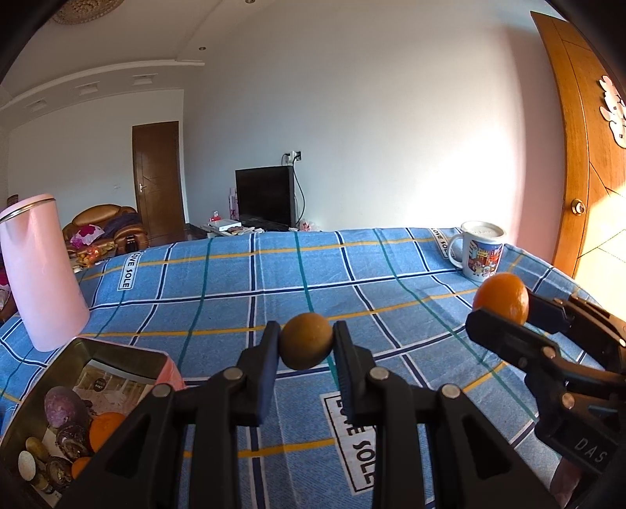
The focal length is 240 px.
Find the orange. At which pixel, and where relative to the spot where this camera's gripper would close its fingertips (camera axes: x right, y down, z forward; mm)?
[501, 299], offset (97, -19, -42)

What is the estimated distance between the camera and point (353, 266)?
0.396 metres

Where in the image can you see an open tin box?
(51,372)

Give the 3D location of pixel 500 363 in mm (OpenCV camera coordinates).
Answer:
(210, 103, 180)

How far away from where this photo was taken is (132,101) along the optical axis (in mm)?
2454

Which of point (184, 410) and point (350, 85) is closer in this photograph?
point (184, 410)

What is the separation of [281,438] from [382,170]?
1336 millimetres

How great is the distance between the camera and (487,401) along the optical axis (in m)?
0.146

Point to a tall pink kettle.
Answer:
(40, 269)

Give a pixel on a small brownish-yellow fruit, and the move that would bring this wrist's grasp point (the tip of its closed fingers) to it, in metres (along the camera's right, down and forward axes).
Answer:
[306, 340], offset (0.000, -0.002, -0.027)

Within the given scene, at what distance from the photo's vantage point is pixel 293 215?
162.9cm

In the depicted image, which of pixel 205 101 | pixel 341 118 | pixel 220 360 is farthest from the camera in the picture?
pixel 205 101

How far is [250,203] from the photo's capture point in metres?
1.961

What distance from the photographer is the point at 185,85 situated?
2.916 metres

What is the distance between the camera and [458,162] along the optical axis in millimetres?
899

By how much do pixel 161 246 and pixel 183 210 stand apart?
4.203m

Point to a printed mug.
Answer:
(479, 250)

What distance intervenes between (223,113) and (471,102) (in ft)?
8.264

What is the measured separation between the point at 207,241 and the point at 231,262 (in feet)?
0.231

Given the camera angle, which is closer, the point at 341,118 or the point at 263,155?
the point at 341,118

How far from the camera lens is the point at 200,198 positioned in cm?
333.4

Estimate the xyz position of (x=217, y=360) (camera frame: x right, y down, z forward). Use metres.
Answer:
(-0.091, 0.094, 0.221)

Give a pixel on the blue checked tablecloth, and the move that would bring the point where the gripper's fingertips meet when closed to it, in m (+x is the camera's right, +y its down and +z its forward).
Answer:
(313, 282), offset (0.011, -0.012, 0.236)
